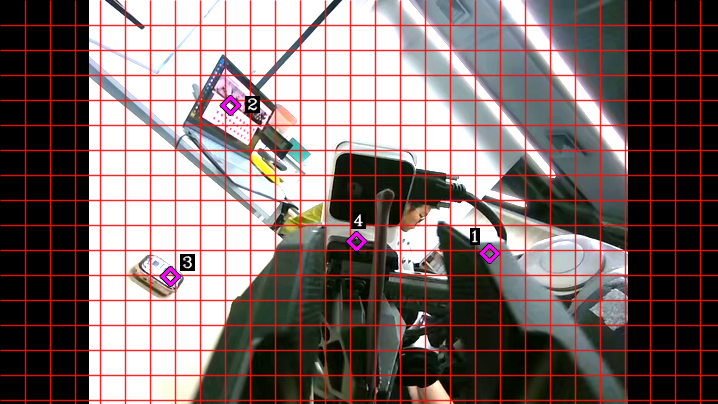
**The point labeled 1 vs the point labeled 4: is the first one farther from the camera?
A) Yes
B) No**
B)

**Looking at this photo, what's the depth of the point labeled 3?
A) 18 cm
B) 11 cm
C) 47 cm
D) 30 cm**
D)

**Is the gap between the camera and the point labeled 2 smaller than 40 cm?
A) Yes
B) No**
B)

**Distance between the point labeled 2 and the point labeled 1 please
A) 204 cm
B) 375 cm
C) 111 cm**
C)

